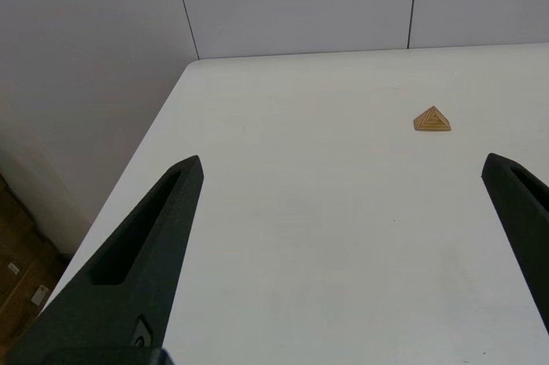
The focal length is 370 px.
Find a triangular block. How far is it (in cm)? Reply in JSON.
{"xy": [429, 121], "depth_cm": 49.9}
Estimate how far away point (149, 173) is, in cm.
45.3
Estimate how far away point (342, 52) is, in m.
0.70
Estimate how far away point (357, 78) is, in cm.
61.8
